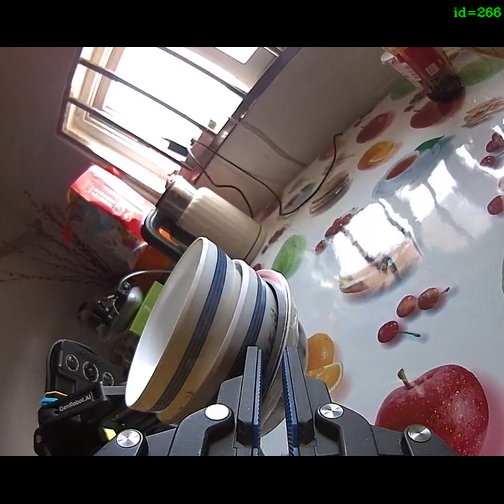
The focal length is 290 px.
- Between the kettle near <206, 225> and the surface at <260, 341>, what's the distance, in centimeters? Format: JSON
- {"result_cm": 46.7}
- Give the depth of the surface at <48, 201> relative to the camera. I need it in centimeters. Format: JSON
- {"result_cm": 96.4}
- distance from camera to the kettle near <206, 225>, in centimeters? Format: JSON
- {"result_cm": 57.9}
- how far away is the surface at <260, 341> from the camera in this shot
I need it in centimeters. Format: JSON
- {"result_cm": 13.3}
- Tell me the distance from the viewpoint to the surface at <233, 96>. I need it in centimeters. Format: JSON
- {"result_cm": 63.2}
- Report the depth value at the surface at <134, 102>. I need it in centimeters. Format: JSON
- {"result_cm": 72.9}
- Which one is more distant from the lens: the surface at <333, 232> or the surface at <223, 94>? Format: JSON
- {"result": "surface at <223, 94>"}
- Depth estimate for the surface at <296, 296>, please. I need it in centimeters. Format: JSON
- {"result_cm": 36.1}
